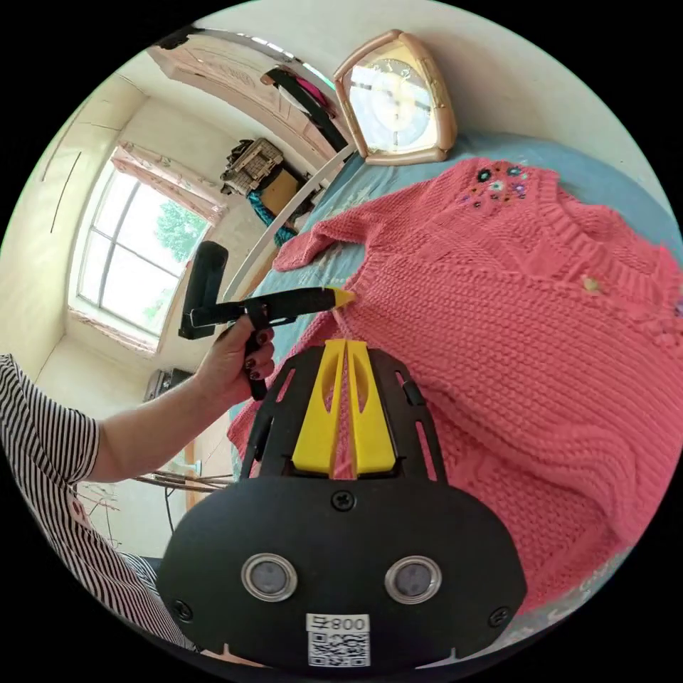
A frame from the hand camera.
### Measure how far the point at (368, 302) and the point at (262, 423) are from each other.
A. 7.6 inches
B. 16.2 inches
A

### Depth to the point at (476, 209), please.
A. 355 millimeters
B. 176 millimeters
B

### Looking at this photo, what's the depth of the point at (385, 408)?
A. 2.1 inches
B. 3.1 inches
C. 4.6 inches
B

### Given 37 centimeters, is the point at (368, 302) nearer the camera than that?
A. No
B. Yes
B

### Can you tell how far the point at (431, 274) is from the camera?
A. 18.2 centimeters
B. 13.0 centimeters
A

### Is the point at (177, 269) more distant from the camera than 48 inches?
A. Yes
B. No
A

